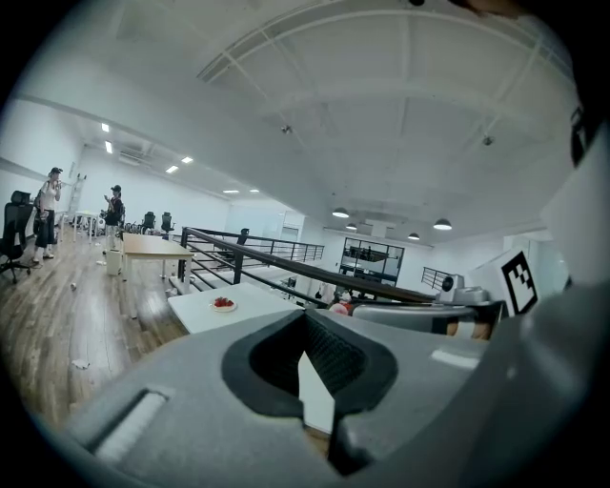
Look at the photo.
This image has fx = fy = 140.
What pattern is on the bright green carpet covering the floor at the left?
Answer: It's not green carpet; the floor is brown wood-look planks.
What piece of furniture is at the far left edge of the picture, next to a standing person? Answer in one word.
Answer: Chair
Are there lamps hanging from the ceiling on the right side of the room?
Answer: Yes, several are hanging there.
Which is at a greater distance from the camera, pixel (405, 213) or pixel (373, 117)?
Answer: Pixel (405, 213) is the more distant one.
